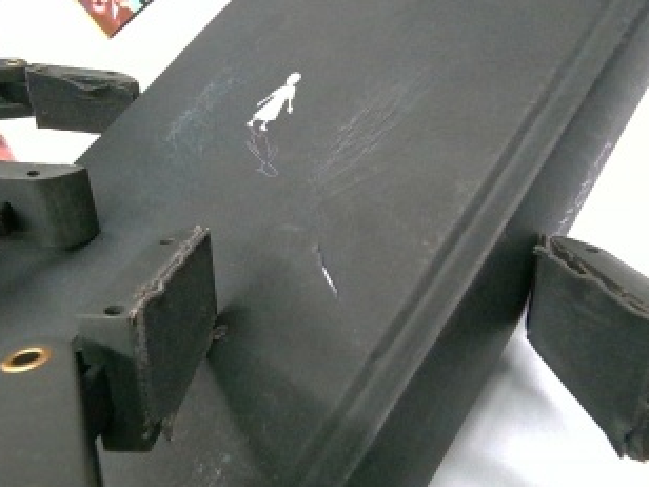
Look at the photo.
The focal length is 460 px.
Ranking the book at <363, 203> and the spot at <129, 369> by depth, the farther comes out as the book at <363, 203>.
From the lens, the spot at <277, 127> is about 124 mm away.
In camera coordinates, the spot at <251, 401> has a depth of 82 mm.
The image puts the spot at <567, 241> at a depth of 84 mm.
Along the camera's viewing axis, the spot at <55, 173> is 121 mm out.
